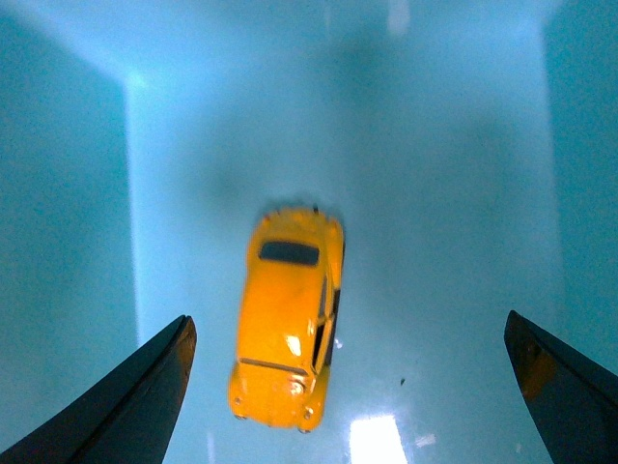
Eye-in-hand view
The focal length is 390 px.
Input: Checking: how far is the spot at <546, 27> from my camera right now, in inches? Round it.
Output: 7
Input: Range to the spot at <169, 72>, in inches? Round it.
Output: 8
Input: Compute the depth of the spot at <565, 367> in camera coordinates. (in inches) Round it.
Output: 3
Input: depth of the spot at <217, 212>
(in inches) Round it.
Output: 8
